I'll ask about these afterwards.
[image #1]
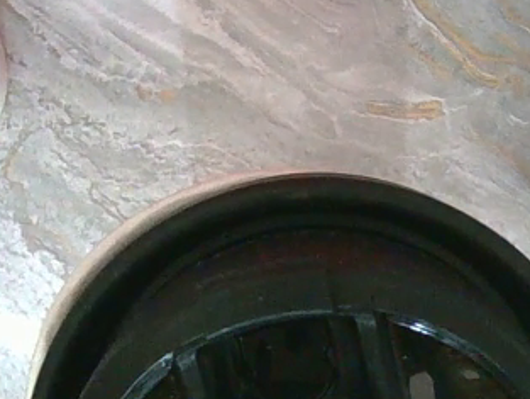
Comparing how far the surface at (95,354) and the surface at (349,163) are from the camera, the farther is the surface at (349,163).
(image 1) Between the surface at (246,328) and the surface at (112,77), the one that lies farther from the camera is the surface at (112,77).
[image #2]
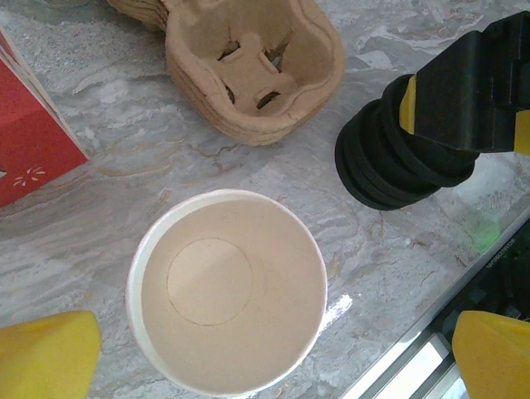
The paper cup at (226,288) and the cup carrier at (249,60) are 0.170m apart.
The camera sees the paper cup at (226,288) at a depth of 0.259m.
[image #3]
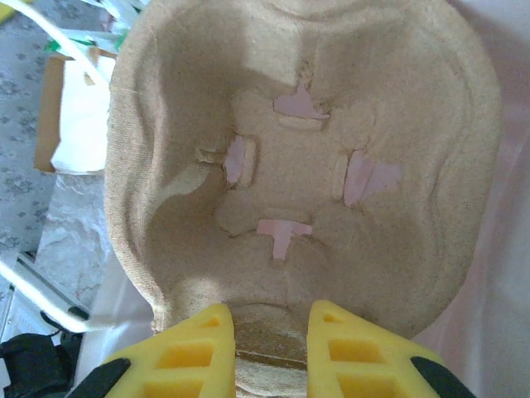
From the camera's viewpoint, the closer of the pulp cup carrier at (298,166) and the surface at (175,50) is the surface at (175,50).
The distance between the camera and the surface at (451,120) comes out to 0.081m.
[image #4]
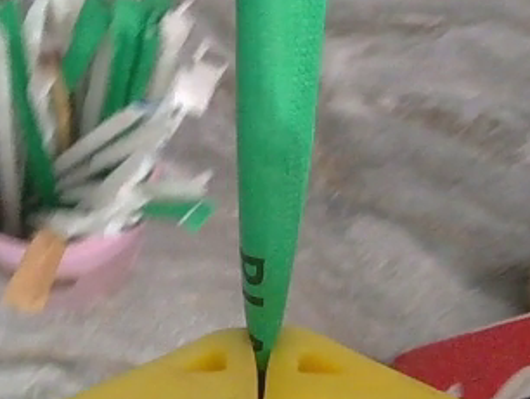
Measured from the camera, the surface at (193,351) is 0.084m away.
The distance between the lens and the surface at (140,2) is 0.282m.
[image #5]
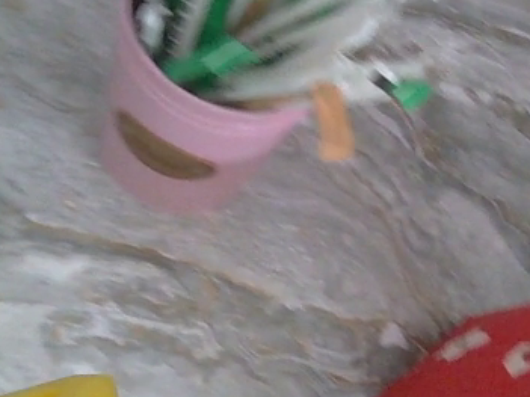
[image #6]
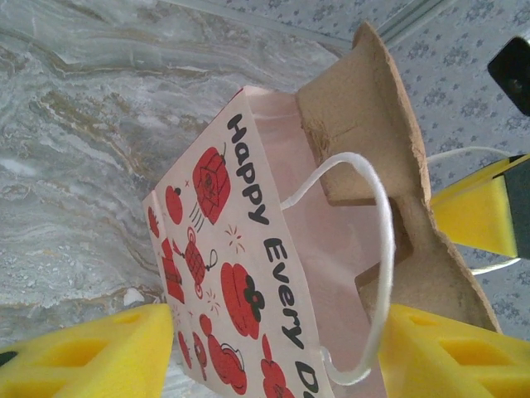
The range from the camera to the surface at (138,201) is 0.392m.
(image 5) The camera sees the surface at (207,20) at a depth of 0.279m.
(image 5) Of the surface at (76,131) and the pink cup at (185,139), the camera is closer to the pink cup at (185,139).
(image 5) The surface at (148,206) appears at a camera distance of 0.387m.
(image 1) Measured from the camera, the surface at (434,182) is 0.211m away.
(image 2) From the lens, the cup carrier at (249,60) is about 0.269m away.
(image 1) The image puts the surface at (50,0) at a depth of 0.221m.
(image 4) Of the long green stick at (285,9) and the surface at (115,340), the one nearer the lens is the long green stick at (285,9).
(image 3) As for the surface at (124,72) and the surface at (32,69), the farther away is the surface at (32,69).
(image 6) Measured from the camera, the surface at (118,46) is 0.427m away.
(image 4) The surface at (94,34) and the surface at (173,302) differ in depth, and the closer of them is the surface at (94,34).
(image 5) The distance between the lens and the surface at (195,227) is 0.395m.
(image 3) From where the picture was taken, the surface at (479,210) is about 0.079m away.
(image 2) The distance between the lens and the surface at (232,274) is 0.261m.
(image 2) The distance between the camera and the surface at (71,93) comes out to 0.262m.
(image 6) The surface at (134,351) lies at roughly 0.069m from the camera.
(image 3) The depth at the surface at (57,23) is 0.597m.
